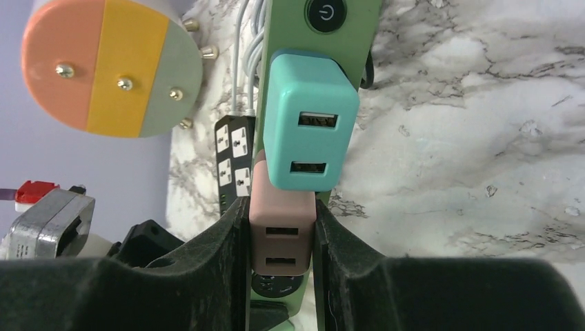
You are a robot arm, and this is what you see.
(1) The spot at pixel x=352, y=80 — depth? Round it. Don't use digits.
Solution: Thirteen centimetres
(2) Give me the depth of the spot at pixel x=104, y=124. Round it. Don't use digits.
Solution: Forty-nine centimetres
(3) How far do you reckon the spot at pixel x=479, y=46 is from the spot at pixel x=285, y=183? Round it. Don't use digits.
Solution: Nineteen centimetres
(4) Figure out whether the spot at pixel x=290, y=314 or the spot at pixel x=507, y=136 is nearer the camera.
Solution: The spot at pixel x=507, y=136
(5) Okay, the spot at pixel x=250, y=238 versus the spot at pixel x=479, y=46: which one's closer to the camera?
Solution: The spot at pixel x=250, y=238
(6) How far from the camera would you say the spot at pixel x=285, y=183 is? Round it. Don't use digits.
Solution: Eleven centimetres
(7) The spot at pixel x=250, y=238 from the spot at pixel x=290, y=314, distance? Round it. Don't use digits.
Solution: Thirteen centimetres
